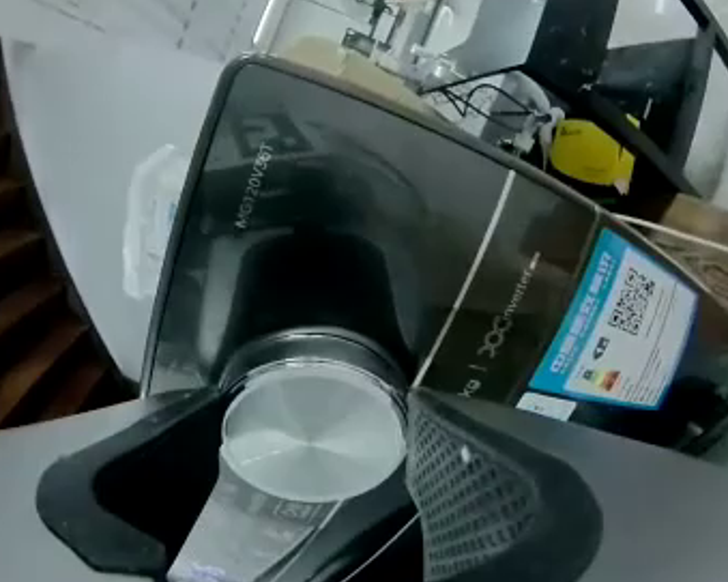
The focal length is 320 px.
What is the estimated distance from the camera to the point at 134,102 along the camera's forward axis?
111.4cm

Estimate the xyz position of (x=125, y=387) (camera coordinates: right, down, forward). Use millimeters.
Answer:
(-1379, 632, 1612)

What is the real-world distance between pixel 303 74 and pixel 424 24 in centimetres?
125.8

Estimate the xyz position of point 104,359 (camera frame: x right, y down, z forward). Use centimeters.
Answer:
(-142.1, 44.3, 147.4)

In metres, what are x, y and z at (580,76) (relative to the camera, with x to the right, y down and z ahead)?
(0.375, -0.333, 0.425)

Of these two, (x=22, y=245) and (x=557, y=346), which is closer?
(x=557, y=346)

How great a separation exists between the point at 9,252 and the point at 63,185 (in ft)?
1.39

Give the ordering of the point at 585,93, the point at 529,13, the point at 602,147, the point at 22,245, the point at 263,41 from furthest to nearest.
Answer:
1. the point at 263,41
2. the point at 22,245
3. the point at 602,147
4. the point at 585,93
5. the point at 529,13

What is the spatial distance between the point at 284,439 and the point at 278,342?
0.097 feet

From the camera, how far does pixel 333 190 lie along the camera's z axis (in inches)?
3.46

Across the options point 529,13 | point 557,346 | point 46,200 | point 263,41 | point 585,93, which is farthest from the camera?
point 263,41

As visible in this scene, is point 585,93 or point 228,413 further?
point 585,93

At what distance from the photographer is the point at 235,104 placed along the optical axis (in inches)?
2.91

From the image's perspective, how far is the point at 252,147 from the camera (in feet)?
0.26

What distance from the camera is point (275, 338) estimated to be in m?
0.10

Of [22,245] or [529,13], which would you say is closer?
[529,13]

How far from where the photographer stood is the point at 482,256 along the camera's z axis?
0.10 metres

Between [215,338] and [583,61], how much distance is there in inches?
25.41

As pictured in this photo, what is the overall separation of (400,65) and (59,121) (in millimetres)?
1589

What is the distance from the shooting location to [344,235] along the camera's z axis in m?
0.09

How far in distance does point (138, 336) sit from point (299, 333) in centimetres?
188.3

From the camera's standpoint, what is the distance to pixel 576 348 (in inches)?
4.90

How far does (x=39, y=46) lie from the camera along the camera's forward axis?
2.673 ft
